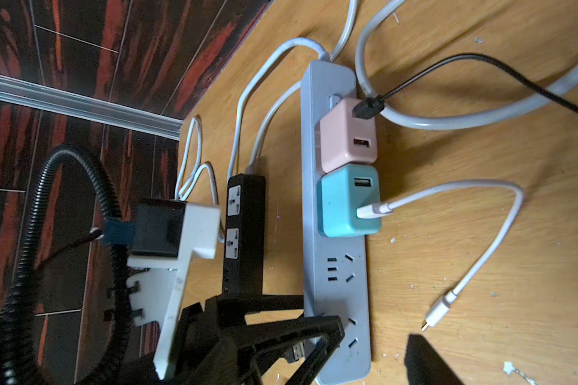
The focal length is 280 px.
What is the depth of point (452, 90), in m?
0.185
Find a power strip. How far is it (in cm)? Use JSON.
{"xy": [335, 269], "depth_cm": 20.9}
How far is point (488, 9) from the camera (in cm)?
17.3
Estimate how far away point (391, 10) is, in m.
0.224
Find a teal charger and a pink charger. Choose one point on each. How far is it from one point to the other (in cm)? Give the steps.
Teal charger: at (349, 186), depth ~ 17.8 cm
Pink charger: at (347, 133), depth ~ 18.2 cm
Difference in the image plane ~ 3.2 cm
Depth difference = 18.2 - 17.8 = 0.4 cm
Distance = sqrt(difference in the image plane**2 + depth difference**2) = sqrt(3.2**2 + 0.4**2) = 3.2 cm
